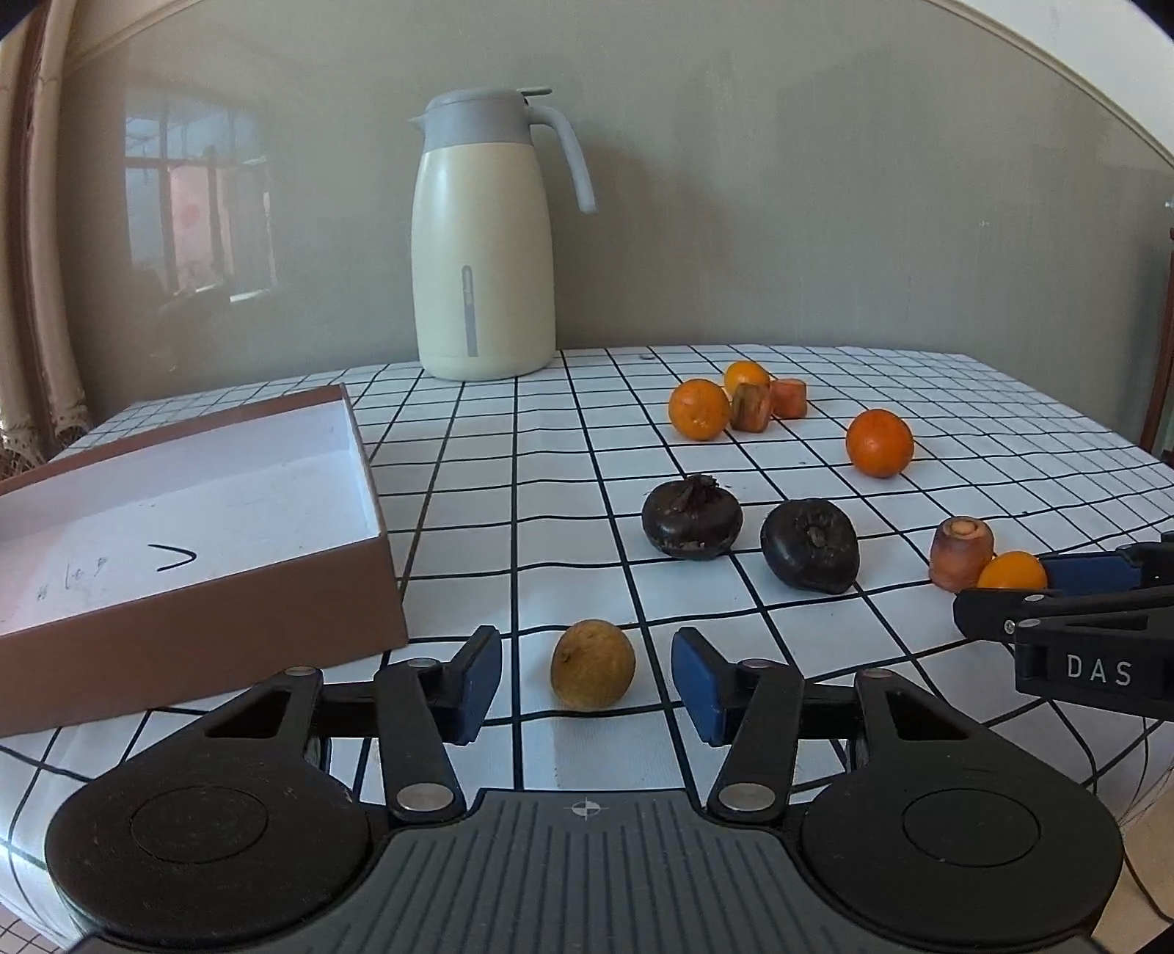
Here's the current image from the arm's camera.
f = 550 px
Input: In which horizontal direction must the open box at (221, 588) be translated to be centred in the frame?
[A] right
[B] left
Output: A
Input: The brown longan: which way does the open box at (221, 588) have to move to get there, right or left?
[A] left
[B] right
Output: B
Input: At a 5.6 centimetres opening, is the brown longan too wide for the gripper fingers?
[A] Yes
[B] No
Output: B
